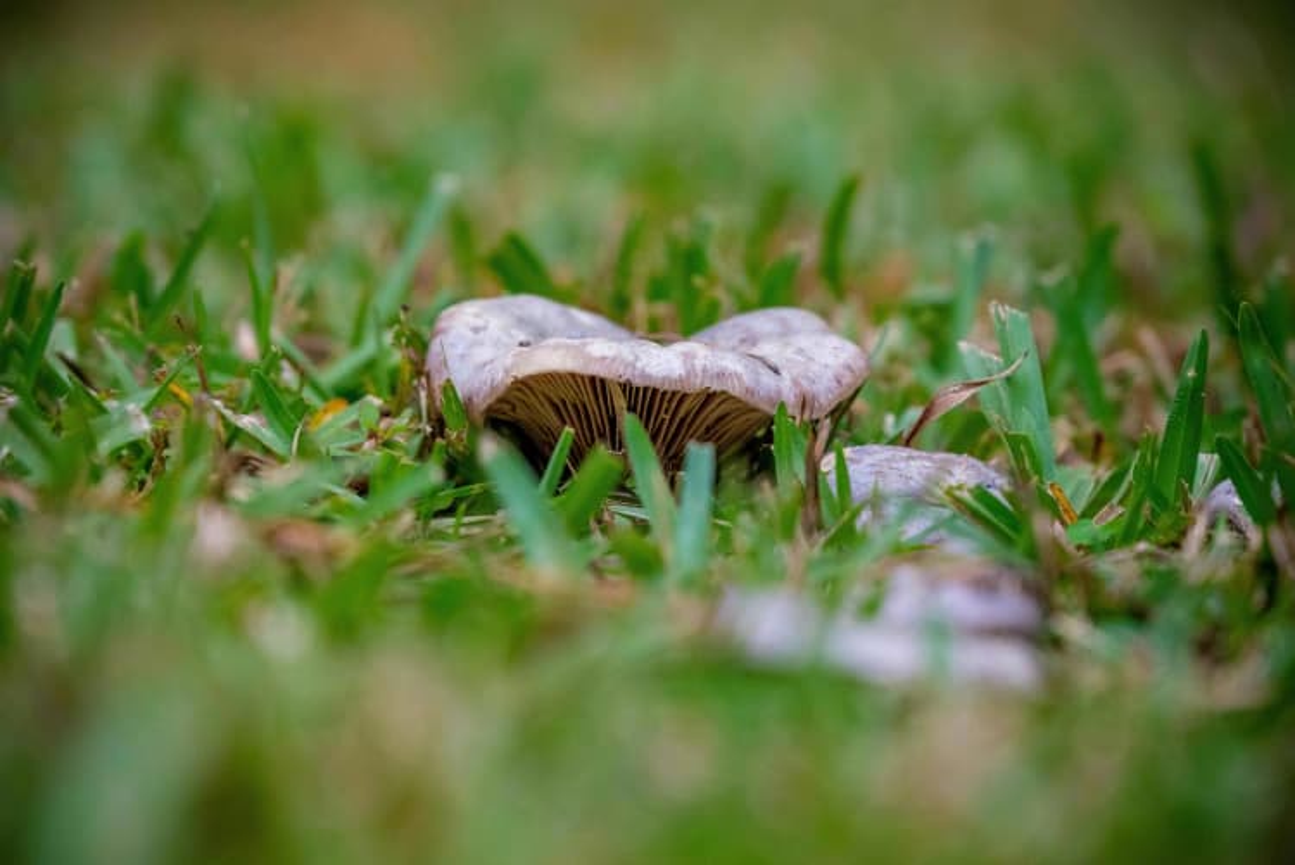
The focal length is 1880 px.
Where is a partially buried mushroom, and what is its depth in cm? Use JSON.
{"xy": [638, 375], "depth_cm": 32.4}
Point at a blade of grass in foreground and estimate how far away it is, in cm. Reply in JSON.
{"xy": [1183, 425], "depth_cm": 35.5}
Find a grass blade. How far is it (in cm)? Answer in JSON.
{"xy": [1024, 385], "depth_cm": 37.8}
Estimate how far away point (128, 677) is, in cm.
25.7
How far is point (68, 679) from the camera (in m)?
0.261
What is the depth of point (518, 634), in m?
0.286
